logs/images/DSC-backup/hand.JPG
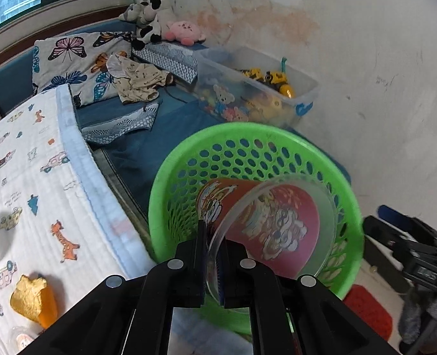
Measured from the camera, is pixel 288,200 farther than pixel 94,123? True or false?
False.
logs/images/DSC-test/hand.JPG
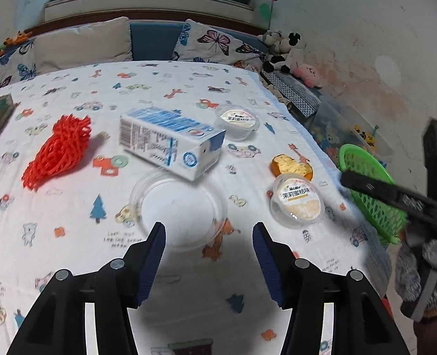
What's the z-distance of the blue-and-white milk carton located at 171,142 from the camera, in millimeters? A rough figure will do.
Approximately 179 millimetres.
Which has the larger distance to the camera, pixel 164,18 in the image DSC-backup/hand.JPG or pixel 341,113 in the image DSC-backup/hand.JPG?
Pixel 164,18 in the image DSC-backup/hand.JPG.
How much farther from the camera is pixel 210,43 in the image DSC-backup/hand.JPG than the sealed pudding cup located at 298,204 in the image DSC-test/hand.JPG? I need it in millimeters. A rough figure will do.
674 millimetres.
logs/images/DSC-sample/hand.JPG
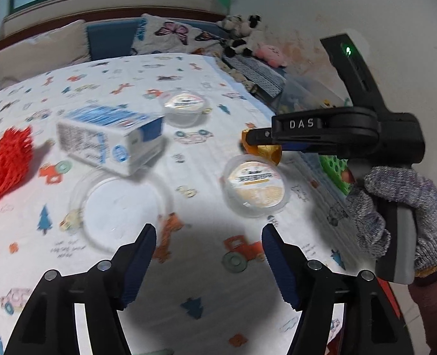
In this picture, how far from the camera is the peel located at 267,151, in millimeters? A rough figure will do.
Approximately 219 millimetres.
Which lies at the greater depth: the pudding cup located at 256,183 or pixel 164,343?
The pudding cup located at 256,183.
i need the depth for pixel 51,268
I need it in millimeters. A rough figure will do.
Approximately 108 millimetres.
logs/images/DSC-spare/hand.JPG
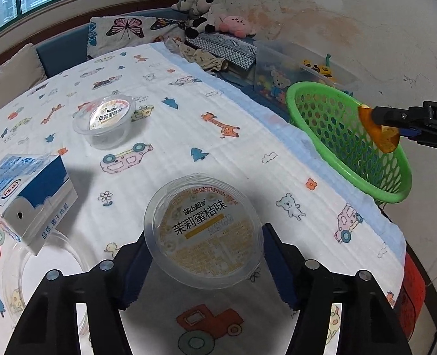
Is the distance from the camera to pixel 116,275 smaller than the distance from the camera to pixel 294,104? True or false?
True.
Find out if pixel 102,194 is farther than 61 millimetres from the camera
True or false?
True.
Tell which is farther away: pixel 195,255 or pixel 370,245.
Pixel 370,245.
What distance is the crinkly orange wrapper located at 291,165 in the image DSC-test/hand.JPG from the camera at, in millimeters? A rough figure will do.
Approximately 252 millimetres.
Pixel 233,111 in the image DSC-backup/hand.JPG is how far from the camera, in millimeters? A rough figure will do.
Approximately 673 millimetres.
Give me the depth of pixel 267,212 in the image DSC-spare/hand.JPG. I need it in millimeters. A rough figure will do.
Approximately 155 millimetres.
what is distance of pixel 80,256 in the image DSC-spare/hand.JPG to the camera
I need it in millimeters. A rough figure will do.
Approximately 111 millimetres.
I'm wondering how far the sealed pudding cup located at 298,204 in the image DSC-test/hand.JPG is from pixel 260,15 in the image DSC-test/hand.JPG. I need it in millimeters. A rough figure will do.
Approximately 1839 millimetres.
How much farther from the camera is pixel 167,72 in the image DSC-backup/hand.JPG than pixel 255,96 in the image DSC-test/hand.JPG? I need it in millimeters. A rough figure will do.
418 millimetres.
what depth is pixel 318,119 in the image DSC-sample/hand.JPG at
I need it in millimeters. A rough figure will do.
Approximately 121 millimetres.
